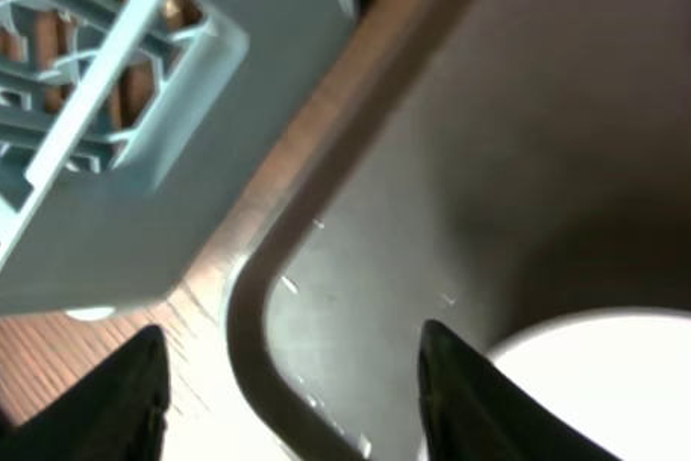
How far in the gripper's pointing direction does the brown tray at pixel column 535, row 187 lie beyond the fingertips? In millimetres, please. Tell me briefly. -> 87 millimetres in the pointing direction.
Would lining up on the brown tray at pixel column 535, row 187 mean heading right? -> yes
